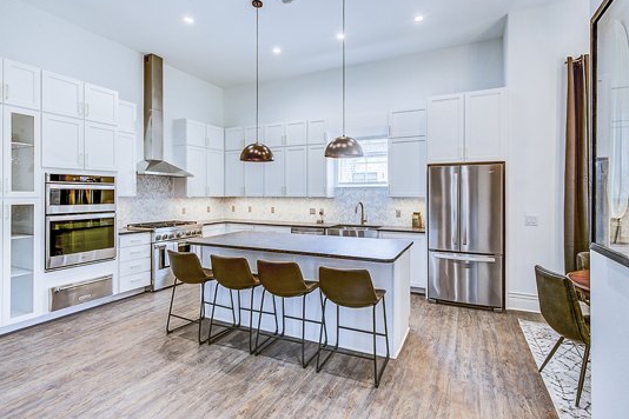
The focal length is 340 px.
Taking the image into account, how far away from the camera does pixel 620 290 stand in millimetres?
1332

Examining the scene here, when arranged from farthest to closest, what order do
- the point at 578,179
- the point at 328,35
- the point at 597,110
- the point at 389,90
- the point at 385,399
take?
1. the point at 389,90
2. the point at 328,35
3. the point at 578,179
4. the point at 385,399
5. the point at 597,110

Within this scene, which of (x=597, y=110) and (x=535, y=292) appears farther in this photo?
(x=535, y=292)

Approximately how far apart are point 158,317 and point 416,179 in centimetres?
386

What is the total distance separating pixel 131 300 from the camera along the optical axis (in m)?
4.66

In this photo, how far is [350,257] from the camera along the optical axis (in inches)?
110

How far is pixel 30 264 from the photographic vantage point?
12.0 ft

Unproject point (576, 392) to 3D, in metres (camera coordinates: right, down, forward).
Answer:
(1.87, 1.30, 2.43)

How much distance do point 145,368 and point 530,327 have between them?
3.82m

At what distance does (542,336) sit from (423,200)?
2401 millimetres

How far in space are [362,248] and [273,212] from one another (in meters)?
3.70

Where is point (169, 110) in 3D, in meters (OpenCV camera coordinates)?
(-2.55, -1.75, 5.86)

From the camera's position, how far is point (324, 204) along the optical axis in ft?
19.9

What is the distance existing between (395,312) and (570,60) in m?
3.54

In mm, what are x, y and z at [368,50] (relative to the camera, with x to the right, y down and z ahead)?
(820, -2443, 5097)

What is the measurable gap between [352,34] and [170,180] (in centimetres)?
388

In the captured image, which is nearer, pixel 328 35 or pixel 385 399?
pixel 385 399

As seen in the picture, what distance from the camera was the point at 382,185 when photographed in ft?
18.2

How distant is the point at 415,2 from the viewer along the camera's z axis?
150 inches

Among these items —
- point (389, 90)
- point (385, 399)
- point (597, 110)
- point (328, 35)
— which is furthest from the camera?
point (389, 90)

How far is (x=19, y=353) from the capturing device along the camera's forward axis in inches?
123

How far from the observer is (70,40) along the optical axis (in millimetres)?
4395

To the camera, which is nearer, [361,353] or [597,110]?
[597,110]
